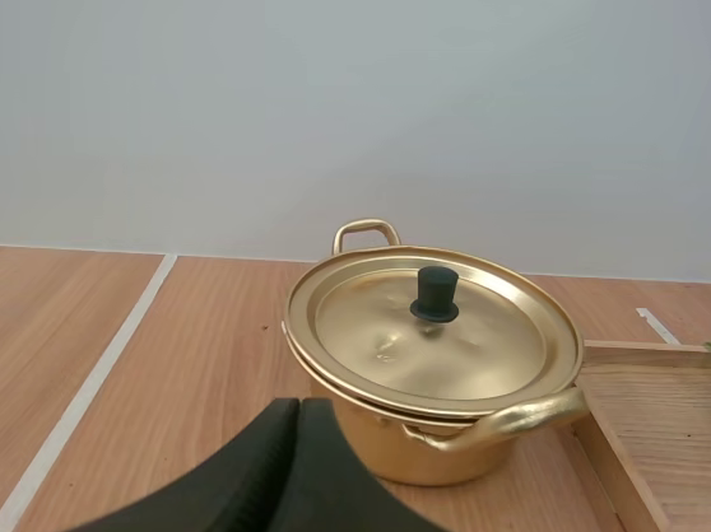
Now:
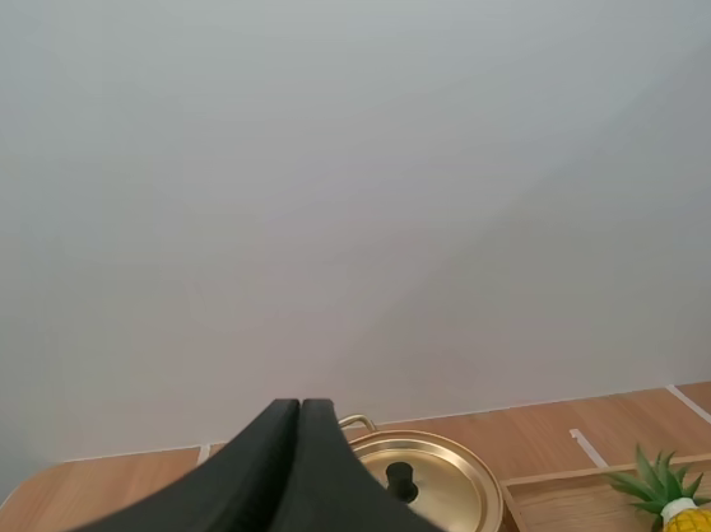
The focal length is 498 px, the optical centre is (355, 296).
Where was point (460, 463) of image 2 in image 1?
[517, 297]
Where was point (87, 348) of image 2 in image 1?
[21, 84]
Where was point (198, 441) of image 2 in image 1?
[160, 249]
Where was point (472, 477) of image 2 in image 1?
[536, 318]
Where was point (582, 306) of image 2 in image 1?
[692, 151]
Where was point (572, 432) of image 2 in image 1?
[640, 310]
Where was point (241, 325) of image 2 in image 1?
[237, 88]
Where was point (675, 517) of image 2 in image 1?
out of view
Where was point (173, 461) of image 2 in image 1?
[128, 265]
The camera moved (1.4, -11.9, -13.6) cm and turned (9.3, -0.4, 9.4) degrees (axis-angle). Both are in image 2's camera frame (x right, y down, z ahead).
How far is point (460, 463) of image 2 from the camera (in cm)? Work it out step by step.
Same point in image 1: (517, 297)
Lens distortion: small
Corrected for the turn = (517, 297) rotated by (-9.3, 0.4, -9.4) degrees = (527, 351)
Disparity in y = 351 - 463 = -112 px
Pixels from centre = 351 - 296 = 55 px
Depth = (focal length * move down - pixels from centre * move ahead) / disparity = (498 * (-11.9) - 55 * (-13.6)) / (-112) = (-5926.2 - (-748)) / (-112) = -5178.2 / (-112) = 46.2 cm
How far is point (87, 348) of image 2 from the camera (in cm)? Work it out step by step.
Same point in image 1: (21, 84)
Lens distortion: small
Corrected for the turn = (21, 84) rotated by (-9.3, 0.4, -9.4) degrees = (18, 227)
Disparity in y = 227 - 348 = -121 px
Pixels from centre = 227 - 296 = -69 px
Depth = (focal length * move down - pixels from centre * move ahead) / disparity = (498 * (-11.9) - (-69) * (-13.6)) / (-121) = (-5926.2 - 938.4) / (-121) = -6864.6 / (-121) = 56.7 cm
